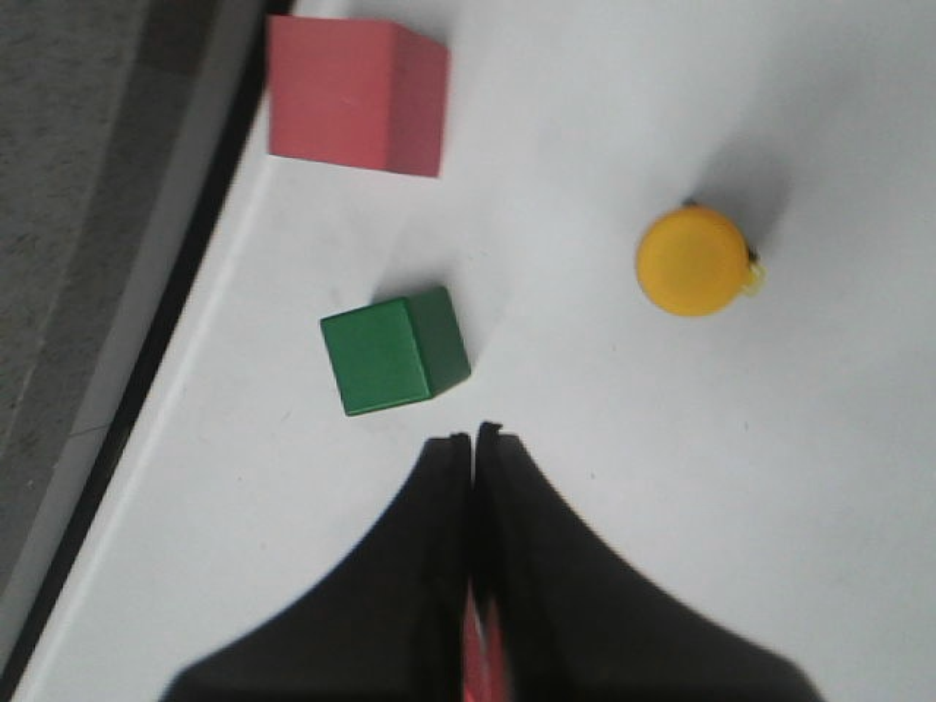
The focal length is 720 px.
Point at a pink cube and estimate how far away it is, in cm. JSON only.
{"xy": [356, 84], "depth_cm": 30.3}
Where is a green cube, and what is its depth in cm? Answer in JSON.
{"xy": [395, 350], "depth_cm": 32.6}
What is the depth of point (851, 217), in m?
0.29
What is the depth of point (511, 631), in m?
0.07
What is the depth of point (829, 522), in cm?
31.4
